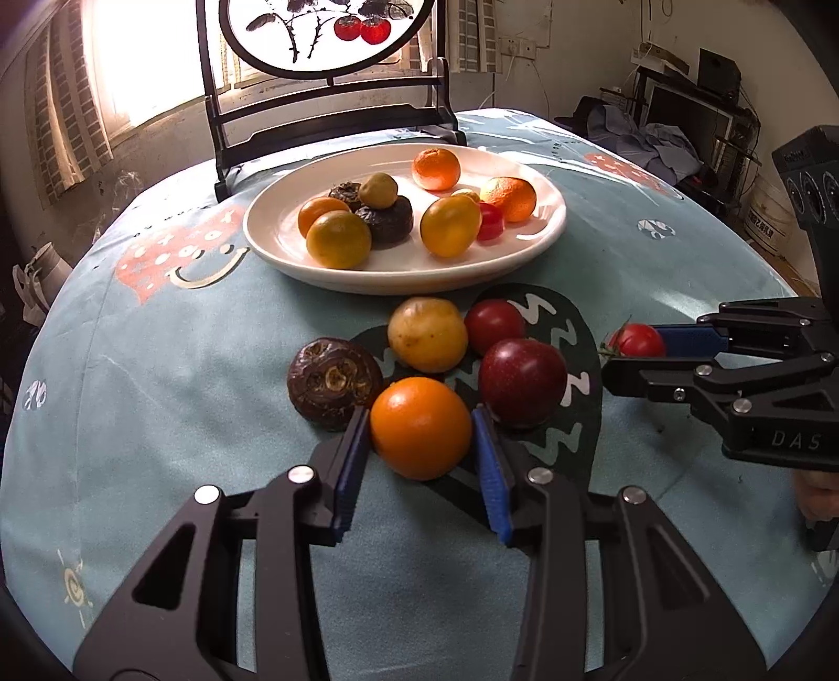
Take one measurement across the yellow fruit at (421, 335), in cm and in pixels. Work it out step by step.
Physical span ≈ 3.6 cm
Endpoints: (387, 338), (467, 333)
Apparent span = sqrt((467 - 387)^2 + (338 - 333)^2) = 80 px
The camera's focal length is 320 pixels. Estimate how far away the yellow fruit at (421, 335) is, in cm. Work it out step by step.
Depth = focal length * physical span / apparent span = 320 * 3.6 / 80 = 14.4 cm
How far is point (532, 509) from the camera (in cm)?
6.8
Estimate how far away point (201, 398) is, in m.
0.141
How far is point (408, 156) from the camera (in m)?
0.320
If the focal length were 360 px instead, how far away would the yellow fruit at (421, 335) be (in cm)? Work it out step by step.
Depth = focal length * physical span / apparent span = 360 * 3.6 / 80 = 16.2 cm
